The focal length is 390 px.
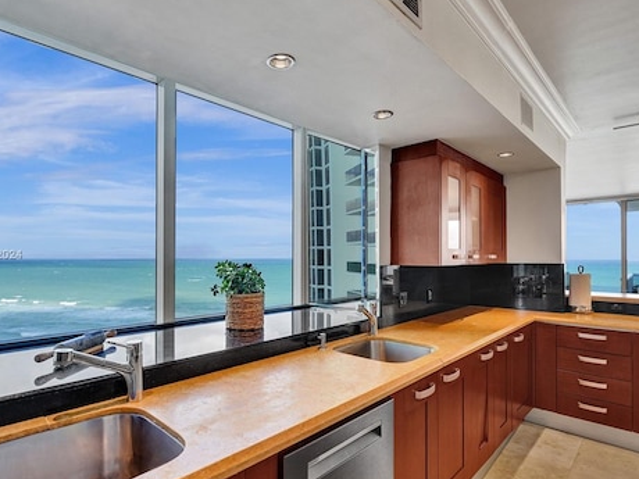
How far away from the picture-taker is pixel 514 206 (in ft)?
12.1

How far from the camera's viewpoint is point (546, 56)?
2396 millimetres

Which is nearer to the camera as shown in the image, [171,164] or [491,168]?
[171,164]

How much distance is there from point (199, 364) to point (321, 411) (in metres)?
0.56

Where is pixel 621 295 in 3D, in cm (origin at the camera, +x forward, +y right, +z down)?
(342, 249, 47)

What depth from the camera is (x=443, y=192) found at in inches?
105

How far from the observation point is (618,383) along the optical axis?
2.82 metres

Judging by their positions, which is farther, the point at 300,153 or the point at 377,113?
the point at 300,153

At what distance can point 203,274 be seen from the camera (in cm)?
217

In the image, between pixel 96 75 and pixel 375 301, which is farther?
pixel 375 301

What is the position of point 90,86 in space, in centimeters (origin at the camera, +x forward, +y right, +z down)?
(195, -119, -79)

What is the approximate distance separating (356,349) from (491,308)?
1964 mm

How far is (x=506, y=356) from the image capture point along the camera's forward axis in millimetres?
2633

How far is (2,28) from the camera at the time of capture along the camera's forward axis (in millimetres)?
1572

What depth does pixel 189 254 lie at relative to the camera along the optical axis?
2.18 m

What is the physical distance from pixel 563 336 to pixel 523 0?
2.32 m

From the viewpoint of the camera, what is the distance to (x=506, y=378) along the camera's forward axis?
8.62 ft

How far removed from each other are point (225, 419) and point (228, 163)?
2.02 m

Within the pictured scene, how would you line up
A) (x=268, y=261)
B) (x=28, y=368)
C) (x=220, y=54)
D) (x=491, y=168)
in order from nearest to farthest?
(x=28, y=368) → (x=220, y=54) → (x=268, y=261) → (x=491, y=168)

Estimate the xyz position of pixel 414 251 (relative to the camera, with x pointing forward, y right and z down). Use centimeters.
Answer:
(269, 64, 9)

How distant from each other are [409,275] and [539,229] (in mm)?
1422

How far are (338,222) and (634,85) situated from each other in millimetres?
2160

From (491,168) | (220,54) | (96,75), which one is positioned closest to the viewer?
(220,54)
